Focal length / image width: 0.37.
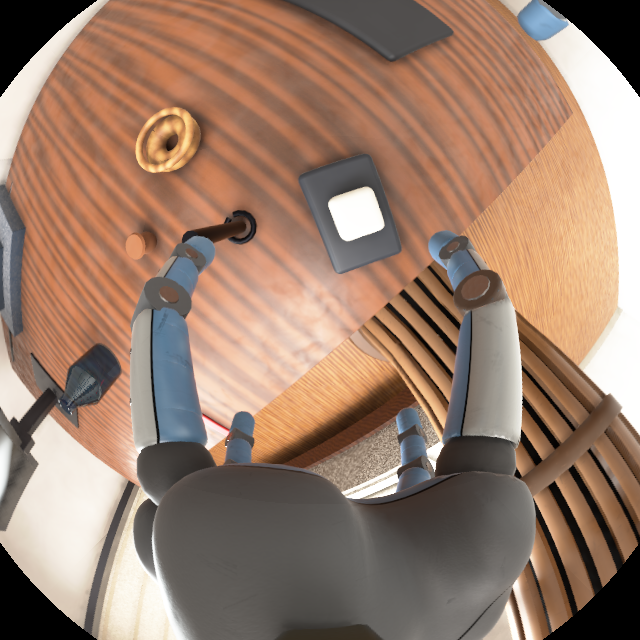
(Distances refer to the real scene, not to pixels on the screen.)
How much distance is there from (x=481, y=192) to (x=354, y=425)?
1.27m

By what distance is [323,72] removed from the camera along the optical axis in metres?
0.17

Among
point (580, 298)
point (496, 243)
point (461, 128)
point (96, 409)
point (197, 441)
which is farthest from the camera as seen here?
point (580, 298)

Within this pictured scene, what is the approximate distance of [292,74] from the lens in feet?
0.57

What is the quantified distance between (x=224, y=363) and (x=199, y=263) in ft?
0.91

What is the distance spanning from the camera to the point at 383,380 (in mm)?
1351

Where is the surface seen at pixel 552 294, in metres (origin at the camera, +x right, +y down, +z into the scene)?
(1.737, -0.191, 1.133)

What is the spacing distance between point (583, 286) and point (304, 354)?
249.4 cm

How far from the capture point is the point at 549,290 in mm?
1118

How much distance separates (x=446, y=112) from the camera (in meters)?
0.19

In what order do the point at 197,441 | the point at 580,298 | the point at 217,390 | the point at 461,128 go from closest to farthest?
the point at 197,441
the point at 461,128
the point at 217,390
the point at 580,298

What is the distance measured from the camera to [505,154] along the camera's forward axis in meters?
0.21

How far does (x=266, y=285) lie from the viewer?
0.30 meters

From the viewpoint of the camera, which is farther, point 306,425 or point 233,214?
point 306,425

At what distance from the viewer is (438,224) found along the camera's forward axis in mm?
265

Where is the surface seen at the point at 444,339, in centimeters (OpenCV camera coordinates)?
(33.1, 5.2, 56.4)

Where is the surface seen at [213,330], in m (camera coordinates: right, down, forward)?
(-0.157, 0.015, 0.322)

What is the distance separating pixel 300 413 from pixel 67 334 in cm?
135.5

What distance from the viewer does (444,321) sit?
0.57m

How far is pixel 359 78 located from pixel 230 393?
0.52 m

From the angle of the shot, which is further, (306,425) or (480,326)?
(306,425)

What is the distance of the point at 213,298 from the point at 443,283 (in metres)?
0.61

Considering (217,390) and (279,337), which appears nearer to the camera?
(279,337)
